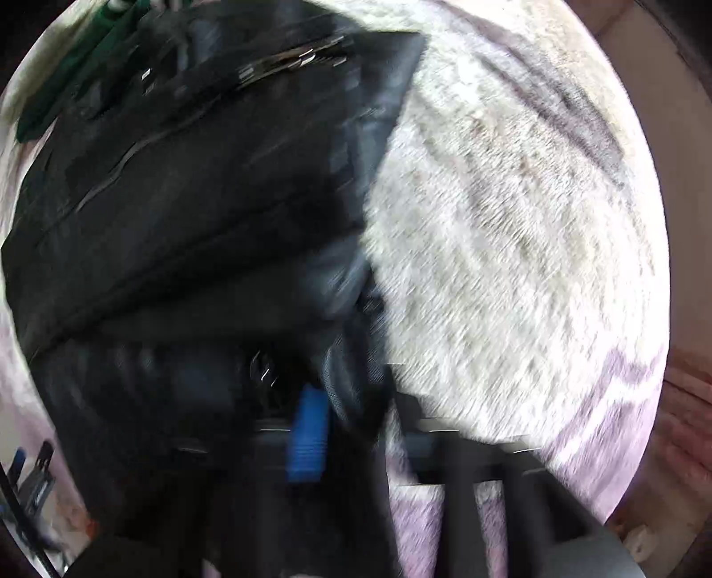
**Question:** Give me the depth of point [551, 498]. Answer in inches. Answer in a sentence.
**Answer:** Seen from the camera, point [551, 498] lies at a depth of 1.7 inches.

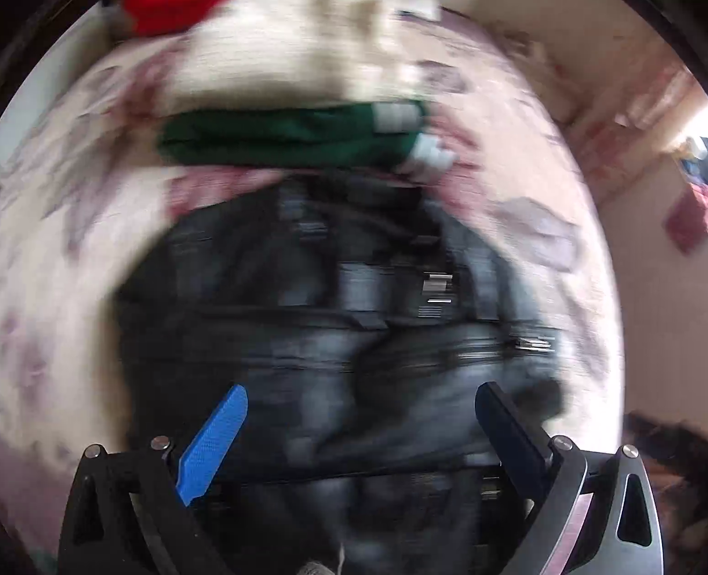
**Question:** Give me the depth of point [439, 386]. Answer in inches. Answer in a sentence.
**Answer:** Seen from the camera, point [439, 386] lies at a depth of 8.3 inches.

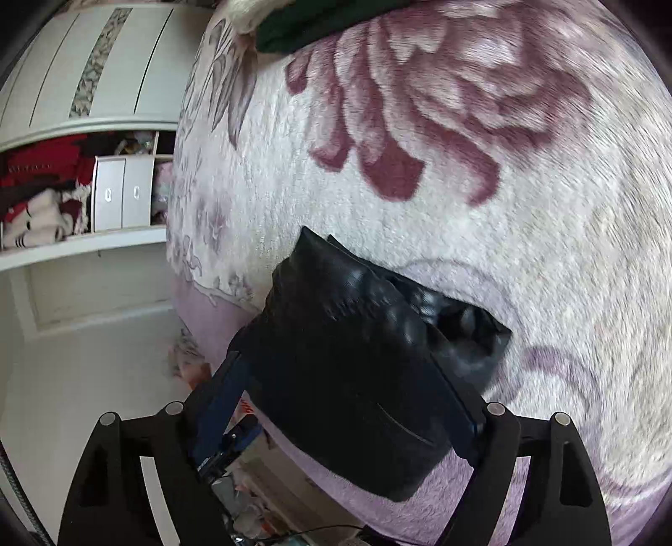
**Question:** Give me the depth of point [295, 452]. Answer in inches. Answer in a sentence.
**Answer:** Seen from the camera, point [295, 452] lies at a depth of 11.2 inches.

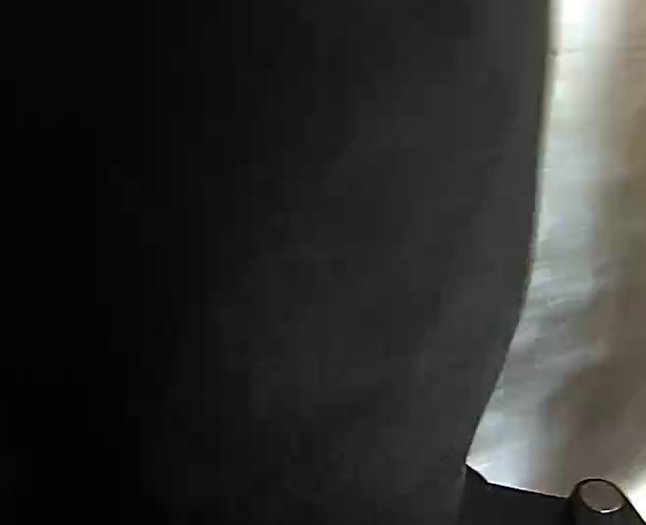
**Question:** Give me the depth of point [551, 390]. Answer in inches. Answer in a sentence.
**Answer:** Seen from the camera, point [551, 390] lies at a depth of 9.3 inches.

